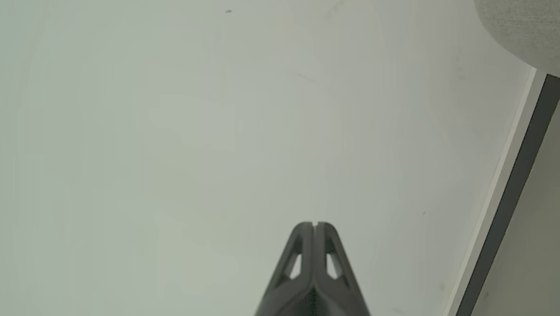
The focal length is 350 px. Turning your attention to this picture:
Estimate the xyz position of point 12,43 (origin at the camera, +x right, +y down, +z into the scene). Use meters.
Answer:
(-0.415, -0.176, 0.604)

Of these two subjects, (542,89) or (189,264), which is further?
(189,264)

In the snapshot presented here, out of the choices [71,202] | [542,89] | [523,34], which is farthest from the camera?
[71,202]

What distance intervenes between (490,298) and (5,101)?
1.032 m

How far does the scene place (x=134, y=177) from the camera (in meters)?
0.684

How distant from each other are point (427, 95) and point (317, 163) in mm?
229

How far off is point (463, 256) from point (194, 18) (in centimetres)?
70.9

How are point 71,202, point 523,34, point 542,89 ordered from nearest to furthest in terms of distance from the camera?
point 523,34 → point 542,89 → point 71,202

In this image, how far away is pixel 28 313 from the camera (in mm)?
794

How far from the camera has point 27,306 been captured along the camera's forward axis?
31.03 inches

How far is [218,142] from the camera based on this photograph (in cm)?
65.7

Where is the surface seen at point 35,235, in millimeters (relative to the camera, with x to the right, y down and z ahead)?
(-488, 155, 727)

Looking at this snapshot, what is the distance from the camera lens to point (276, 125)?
64.3cm

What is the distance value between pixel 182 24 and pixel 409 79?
377 mm

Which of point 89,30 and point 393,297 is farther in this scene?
point 393,297

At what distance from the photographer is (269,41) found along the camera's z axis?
594mm

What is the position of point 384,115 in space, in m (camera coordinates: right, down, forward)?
(0.186, -0.077, 0.628)

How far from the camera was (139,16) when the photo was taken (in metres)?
0.589

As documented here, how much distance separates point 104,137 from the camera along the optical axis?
65.7cm

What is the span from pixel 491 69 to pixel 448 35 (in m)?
0.103

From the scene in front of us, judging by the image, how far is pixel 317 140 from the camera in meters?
0.650

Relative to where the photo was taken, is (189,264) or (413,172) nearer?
(413,172)

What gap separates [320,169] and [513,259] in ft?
1.507
